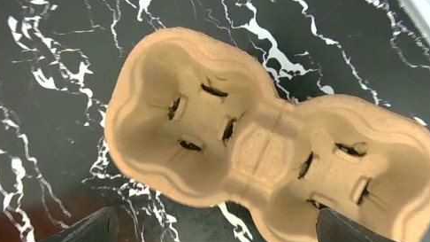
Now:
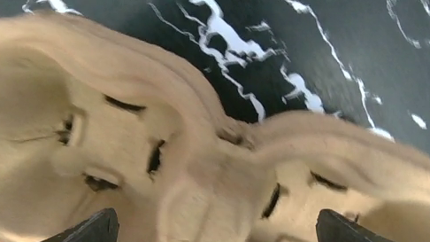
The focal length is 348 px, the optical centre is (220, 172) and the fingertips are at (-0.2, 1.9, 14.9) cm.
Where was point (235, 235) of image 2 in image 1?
[282, 164]
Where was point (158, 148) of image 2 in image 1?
[232, 122]
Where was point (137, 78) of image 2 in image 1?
[232, 60]
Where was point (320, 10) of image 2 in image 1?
[344, 44]
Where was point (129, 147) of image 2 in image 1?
[212, 122]
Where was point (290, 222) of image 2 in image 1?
[320, 182]
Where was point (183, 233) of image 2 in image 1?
[248, 160]
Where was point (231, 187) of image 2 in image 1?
[281, 130]
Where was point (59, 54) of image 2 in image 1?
[190, 47]
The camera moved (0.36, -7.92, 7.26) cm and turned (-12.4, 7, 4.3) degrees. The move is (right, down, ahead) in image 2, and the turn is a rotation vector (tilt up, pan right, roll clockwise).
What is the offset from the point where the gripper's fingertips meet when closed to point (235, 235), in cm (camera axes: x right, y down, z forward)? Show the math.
Same point in image 1: (282, 164)
Lens distortion: small
Without the rotation = (282, 164) rotated by (12.4, -7, -4.3) degrees = (236, 85)
Parallax in y = 85 - 235 = -150 px
Pixels from centre = 85 - 172 = -87 px
Depth = (focal length * move down - pixels from centre * move ahead) / parallax = (348 * (-7.92) - (-87) * 7.26) / (-150) = (-2756.16 - (-631.62)) / (-150) = -2124.54 / (-150) = 14.2 cm
Right of the camera = (x - centre x) * depth / focal length = (235 - 220) * 14.2 / 348 = 0.6 cm
Down from the camera = (y - centre y) * depth / focal length = (235 - 172) * 14.2 / 348 = 2.6 cm
Offset = (right, down, depth) - fingertips = (0.6, 2.6, 14.2) - (-0.2, 1.9, 14.9) = (0.8, 0.7, -0.7) cm
Is that point where the fingertips would close? yes
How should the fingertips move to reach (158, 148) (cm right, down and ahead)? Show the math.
Same point in image 1: (232, 122)
Lens distortion: small
Without the rotation = (232, 122) rotated by (12.4, -7, -4.3) degrees = (182, 42)
Parallax in y = 42 - 148 = -106 px
Pixels from centre = 42 - 172 = -130 px
Depth = (focal length * move down - pixels from centre * move ahead) / parallax = (348 * (-7.92) - (-130) * 7.26) / (-106) = (-2756.16 - (-943.8)) / (-106) = -1812.36 / (-106) = 17.1 cm
Right of the camera = (x - centre x) * depth / focal length = (158 - 220) * 17.1 / 348 = -3.0 cm
Down from the camera = (y - centre y) * depth / focal length = (148 - 172) * 17.1 / 348 = -1.2 cm
Offset = (right, down, depth) - fingertips = (-3.0, -1.2, 17.1) - (-0.2, 1.9, 14.9) = (-2.8, -3.1, 2.2) cm
Is that point where the fingertips would close? no
